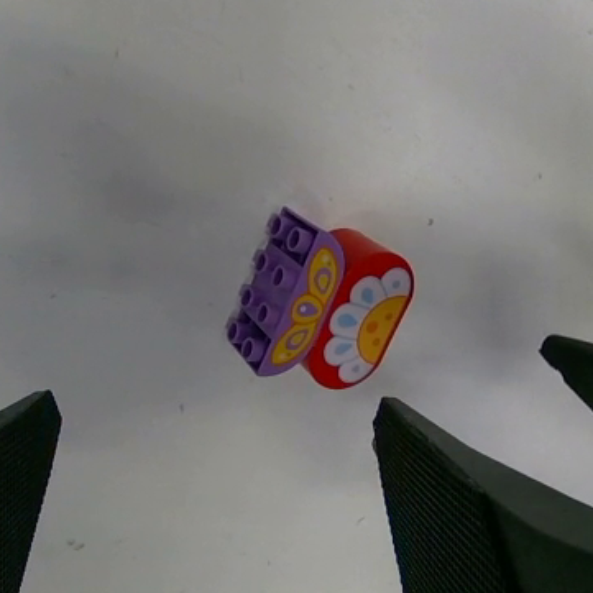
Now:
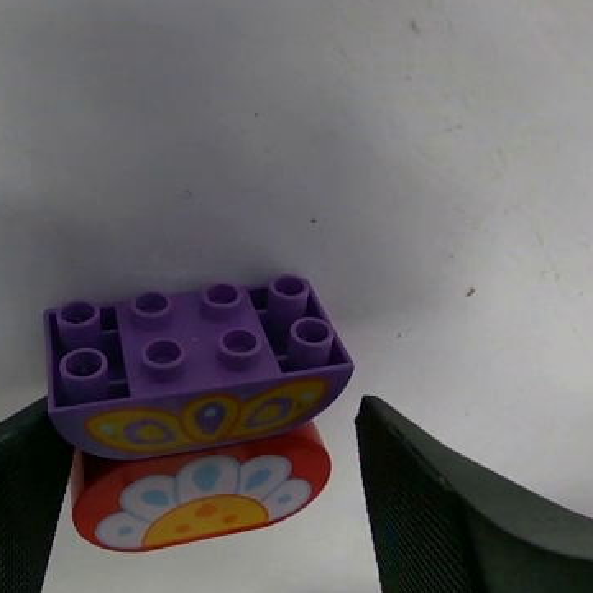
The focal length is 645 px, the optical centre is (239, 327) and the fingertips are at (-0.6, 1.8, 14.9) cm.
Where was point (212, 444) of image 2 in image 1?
[325, 312]
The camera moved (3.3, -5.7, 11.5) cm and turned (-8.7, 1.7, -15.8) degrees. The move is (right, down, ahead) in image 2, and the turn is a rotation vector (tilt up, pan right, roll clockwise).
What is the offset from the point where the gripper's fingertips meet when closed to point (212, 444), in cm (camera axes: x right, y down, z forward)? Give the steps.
Match in image 1: (325, 312)
Lens distortion: small
With the camera's turn undone = (325, 312) rotated by (8.7, -1.7, 15.8) degrees = (321, 236)
Parallax in y = 236 − 444 = -208 px
Pixels from centre = 236 − 327 = -91 px
Depth = (focal length × move down − pixels from centre × move ahead) / parallax = (645 × (-5.7) − (-91) × 11.5) / (-208) = (-3676.5 − (-1046.5)) / (-208) = -2630 / (-208) = 12.6 cm
Right of the camera = (x − centre x) × depth / focal length = (212 − 239) × 12.6 / 645 = -0.5 cm
Down from the camera = (y − centre y) × depth / focal length = (444 − 327) × 12.6 / 645 = 2.3 cm
From the fingertips = (right, down, depth) − fingertips = (-0.5, 2.3, 12.6) − (-0.6, 1.8, 14.9) = (0.1, 0.5, -2.3) cm
Between the fingers? maybe
